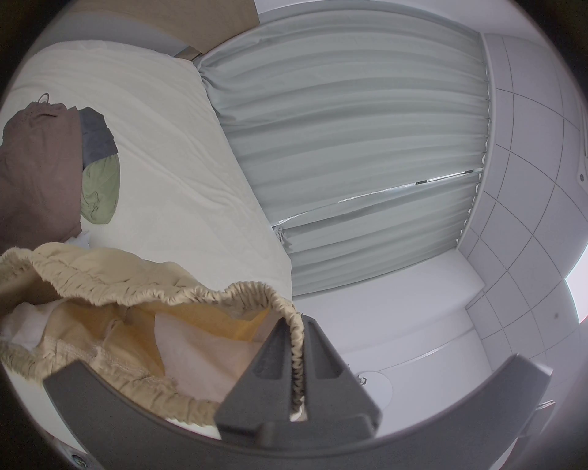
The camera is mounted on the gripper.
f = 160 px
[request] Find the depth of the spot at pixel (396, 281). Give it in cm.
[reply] 200.4 centimetres
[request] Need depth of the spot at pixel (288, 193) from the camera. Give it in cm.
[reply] 127.9 centimetres
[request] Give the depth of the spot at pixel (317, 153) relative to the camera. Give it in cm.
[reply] 106.7 centimetres
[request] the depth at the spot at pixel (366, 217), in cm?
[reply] 140.8 centimetres
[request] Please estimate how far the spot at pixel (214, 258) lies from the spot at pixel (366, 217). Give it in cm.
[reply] 132.3 centimetres
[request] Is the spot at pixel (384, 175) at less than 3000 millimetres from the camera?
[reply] Yes
